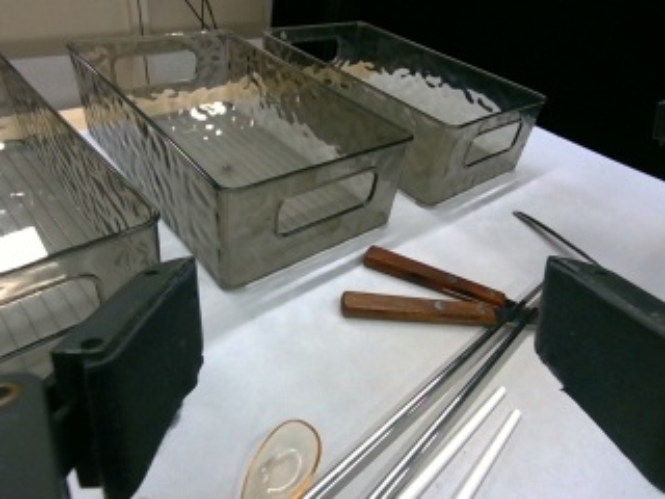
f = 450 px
<question>How far apart are the surface at (42, 50) and the surface at (549, 387) in real space, point to point? No need to be exact.</question>
<answer>They're about 27 in apart.</answer>
<question>how far is it the surface at (3, 142) to the surface at (518, 339)
No need to be exact.</question>
<answer>About 17 in.</answer>
<question>the depth at the surface at (549, 387)? No need to be exact.</question>
<answer>Approximately 10 in.</answer>
